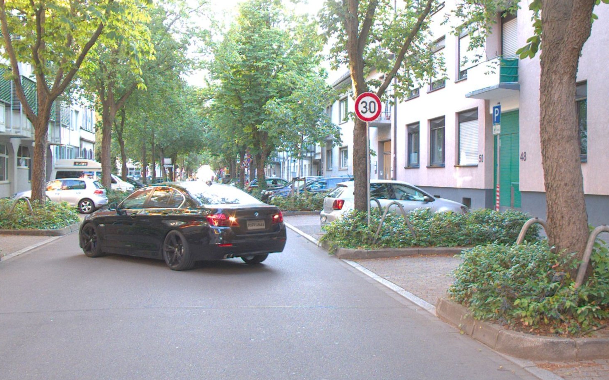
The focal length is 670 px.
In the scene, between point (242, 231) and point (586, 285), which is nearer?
point (586, 285)

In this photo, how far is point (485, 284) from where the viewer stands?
6849mm

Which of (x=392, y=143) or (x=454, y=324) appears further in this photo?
(x=392, y=143)

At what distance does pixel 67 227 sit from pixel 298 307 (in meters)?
12.6

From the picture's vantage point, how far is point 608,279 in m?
6.95

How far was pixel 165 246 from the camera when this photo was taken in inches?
445

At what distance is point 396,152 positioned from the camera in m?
32.8

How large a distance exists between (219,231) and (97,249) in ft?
12.0

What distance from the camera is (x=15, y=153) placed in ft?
121

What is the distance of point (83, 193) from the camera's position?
29188 millimetres

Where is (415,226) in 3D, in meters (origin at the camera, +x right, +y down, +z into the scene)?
(2.27, 0.71, 13.73)

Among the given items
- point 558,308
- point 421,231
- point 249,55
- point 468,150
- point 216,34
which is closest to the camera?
point 558,308

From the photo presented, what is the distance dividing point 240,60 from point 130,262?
27.4 meters

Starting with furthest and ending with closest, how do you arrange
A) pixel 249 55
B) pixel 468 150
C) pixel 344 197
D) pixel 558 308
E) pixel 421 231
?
pixel 249 55, pixel 468 150, pixel 344 197, pixel 421 231, pixel 558 308

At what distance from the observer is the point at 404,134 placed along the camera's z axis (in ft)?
104

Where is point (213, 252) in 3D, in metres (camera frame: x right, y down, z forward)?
(-1.44, 0.94, 10.61)

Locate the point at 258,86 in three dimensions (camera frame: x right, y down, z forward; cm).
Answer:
(-272, -580, 3910)

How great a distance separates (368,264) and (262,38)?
27448mm

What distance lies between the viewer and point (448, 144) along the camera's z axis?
26.0 metres

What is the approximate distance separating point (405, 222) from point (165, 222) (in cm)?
546

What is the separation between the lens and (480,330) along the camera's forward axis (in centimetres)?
667

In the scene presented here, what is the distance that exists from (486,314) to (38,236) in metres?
14.3

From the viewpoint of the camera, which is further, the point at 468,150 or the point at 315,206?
the point at 315,206
